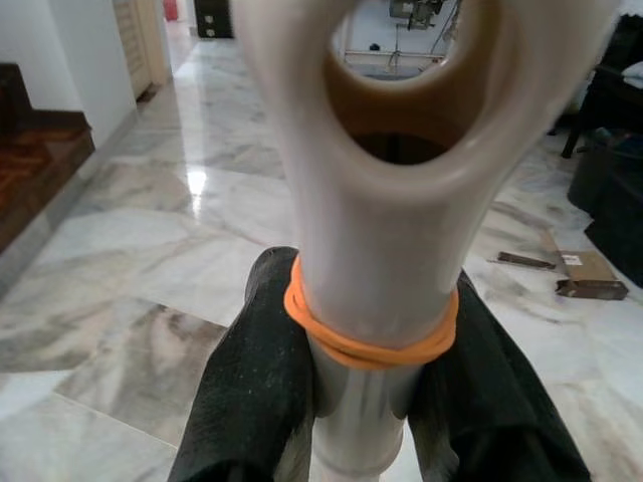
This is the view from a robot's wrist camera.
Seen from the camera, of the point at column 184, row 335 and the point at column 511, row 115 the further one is the point at column 184, row 335.
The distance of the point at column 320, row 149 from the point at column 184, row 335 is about 106 centimeters.
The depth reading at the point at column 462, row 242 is 7 centimeters.
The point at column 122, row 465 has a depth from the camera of 79 centimeters.
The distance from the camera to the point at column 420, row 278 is 7 centimeters.
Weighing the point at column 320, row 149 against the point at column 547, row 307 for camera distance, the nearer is the point at column 320, row 149.
